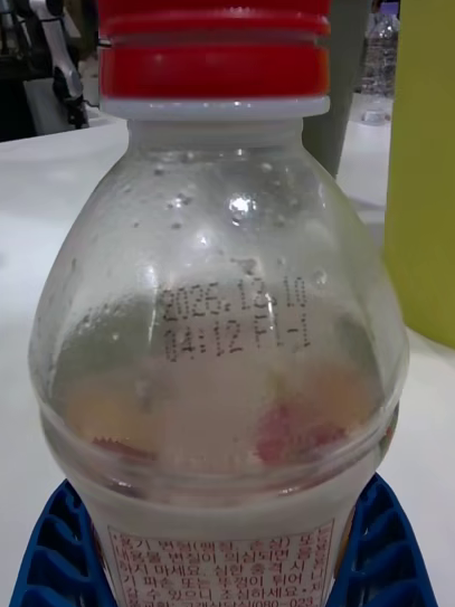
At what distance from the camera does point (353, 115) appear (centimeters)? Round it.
Maybe 96cm.
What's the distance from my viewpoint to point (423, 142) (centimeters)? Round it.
Roughly 27cm from the viewpoint.
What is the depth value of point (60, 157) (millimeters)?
I'd estimate 794mm.
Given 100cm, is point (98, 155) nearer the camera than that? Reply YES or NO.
YES
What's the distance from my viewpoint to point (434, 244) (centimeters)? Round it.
Estimated at 29cm.
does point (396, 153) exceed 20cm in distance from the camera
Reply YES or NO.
YES
